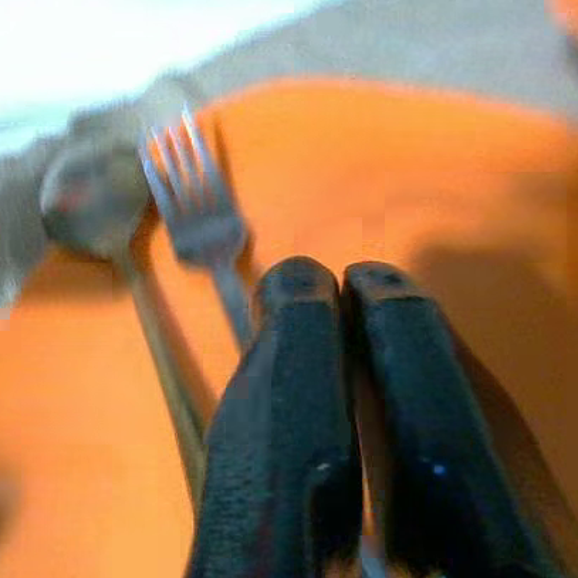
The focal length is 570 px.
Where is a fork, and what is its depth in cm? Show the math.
Pixel: (196, 217)
Edges: (173, 245), (243, 218)
Apparent span = √((243 − 173)² + (245 − 218)²) = 75 px
Real span ≈ 2.4 cm
Distance = focal length × real span / apparent span = 570 × 2.4 / 75 = 18.2 cm
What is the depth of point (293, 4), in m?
0.302
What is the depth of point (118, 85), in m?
0.285
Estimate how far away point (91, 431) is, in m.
0.147
